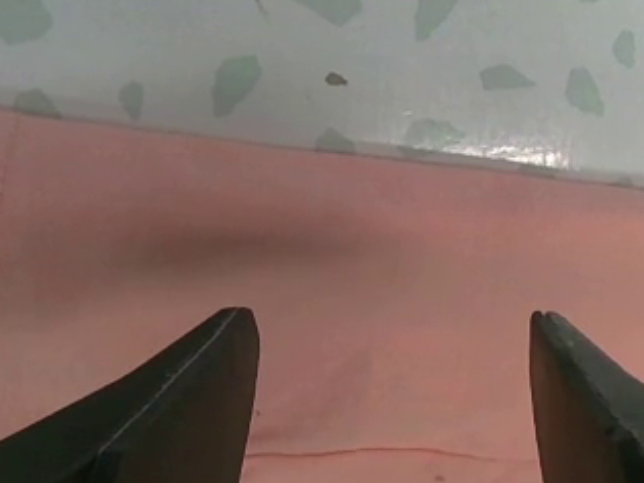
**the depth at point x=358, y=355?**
~219 millimetres.

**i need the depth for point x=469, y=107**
~200 millimetres.

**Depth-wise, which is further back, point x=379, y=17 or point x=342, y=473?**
Point x=342, y=473.

